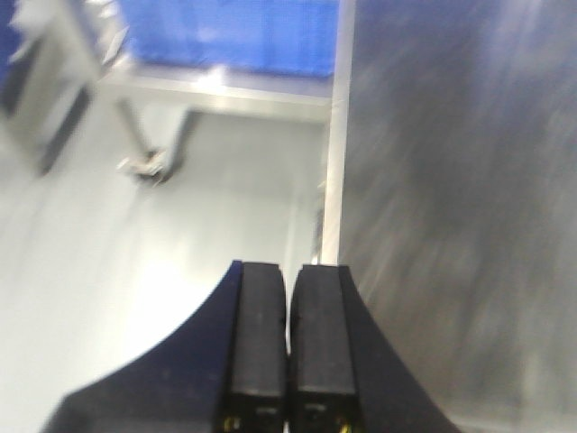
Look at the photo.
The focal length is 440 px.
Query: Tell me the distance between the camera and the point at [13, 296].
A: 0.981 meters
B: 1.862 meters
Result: A
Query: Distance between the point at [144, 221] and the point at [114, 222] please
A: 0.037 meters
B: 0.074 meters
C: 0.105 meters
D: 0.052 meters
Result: B
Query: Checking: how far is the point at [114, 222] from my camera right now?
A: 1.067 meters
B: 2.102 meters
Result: A
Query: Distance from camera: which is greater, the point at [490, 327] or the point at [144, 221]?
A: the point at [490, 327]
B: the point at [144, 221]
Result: B
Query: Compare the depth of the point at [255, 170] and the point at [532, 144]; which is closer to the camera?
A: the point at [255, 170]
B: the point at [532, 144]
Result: B
